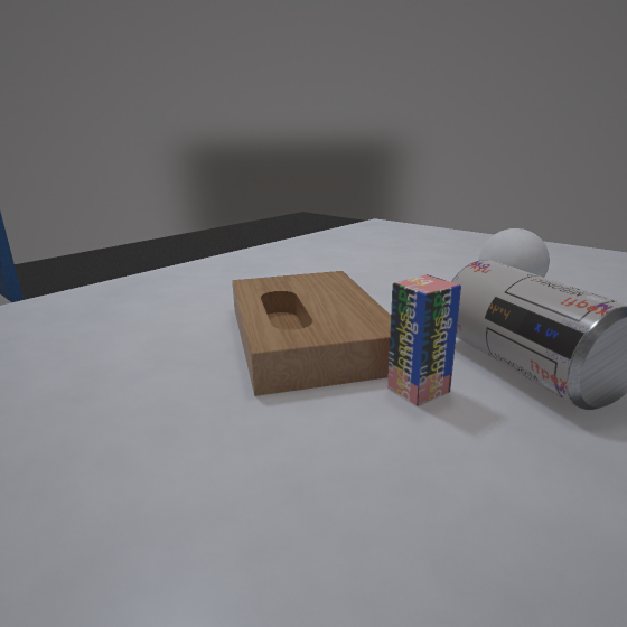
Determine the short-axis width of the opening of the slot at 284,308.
3.1cm
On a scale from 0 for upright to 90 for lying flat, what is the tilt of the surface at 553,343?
19 degrees
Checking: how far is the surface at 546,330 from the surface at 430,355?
6.9cm
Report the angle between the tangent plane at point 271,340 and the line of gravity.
90 degrees
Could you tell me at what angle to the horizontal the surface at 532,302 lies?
40 degrees
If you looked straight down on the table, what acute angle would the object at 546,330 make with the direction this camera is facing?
22 degrees
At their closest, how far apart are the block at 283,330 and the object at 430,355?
0.5cm
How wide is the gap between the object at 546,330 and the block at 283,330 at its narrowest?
4.2cm
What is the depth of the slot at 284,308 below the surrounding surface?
2.0cm
